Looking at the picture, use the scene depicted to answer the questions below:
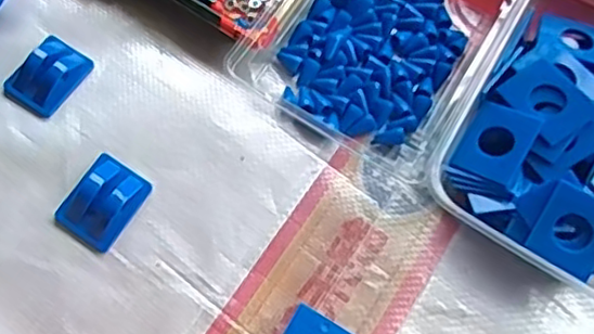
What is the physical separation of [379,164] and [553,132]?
0.088 meters

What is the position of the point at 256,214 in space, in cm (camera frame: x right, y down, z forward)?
(-2.3, 2.5, 37.0)

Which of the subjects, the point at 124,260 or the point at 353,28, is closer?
the point at 124,260

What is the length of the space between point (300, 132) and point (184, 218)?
0.084 meters

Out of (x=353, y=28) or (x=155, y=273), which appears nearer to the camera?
(x=155, y=273)

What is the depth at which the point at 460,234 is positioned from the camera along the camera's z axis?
38.9 centimetres

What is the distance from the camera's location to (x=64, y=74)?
369mm

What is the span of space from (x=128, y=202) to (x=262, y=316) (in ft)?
0.289

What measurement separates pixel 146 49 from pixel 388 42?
145 millimetres

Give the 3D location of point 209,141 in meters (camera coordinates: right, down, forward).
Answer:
(-0.050, -0.014, 0.380)

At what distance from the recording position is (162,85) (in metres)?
0.386

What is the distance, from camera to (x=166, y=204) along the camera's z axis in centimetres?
36.2

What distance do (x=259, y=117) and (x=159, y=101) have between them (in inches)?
2.28

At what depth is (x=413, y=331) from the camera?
1.193 ft

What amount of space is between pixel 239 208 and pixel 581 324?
0.586ft

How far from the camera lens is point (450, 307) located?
0.374 m

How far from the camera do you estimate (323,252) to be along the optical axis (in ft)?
1.204

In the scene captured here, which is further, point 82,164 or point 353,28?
point 353,28

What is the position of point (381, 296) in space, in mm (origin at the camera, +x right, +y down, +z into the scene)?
(39, 64, 365)

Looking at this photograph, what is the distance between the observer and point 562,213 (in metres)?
0.366

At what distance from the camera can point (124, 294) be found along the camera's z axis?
1.119ft
